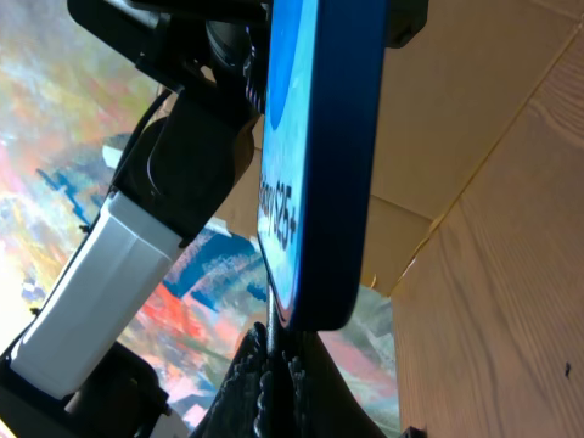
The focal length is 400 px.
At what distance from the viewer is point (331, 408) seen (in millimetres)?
66

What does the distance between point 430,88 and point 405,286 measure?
0.39 m

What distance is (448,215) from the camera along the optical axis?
76.4cm

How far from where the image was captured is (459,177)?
0.74 meters

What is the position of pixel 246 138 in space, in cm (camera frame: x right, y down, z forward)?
(-2.7, -4.8, 23.2)

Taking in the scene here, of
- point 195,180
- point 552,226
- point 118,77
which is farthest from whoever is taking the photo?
point 118,77

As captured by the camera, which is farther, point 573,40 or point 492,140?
point 492,140

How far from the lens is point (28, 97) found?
0.84m

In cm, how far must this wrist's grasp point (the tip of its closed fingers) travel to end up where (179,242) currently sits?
14.5

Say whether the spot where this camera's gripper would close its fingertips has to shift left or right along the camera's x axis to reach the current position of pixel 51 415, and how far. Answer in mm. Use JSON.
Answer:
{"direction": "left", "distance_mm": 166}

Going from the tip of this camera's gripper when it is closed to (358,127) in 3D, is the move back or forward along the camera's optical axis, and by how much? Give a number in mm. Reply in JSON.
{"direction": "back", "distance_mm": 50}

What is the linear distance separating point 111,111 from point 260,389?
886mm

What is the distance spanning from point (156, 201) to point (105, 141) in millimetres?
757

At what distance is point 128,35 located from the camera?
200 mm

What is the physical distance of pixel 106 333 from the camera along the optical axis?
0.838 feet

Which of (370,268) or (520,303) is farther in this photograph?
(370,268)

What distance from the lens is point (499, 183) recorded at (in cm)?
63.1

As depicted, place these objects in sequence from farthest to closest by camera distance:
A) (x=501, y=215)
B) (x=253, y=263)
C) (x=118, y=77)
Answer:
(x=253, y=263) > (x=118, y=77) > (x=501, y=215)

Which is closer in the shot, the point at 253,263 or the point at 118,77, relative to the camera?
the point at 118,77

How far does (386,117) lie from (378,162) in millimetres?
86

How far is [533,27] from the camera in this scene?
1.966 ft

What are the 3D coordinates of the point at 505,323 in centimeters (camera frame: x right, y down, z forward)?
(25.5, 12.5, 48.6)

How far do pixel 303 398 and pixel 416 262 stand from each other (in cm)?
80.3

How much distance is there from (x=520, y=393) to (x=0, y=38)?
1073 millimetres

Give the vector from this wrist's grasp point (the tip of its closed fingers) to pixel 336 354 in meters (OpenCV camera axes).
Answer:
(0.121, 0.322, 0.951)

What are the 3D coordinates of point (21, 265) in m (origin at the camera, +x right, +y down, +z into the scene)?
(-0.793, 0.137, 1.106)

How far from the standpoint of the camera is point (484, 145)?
2.290 ft
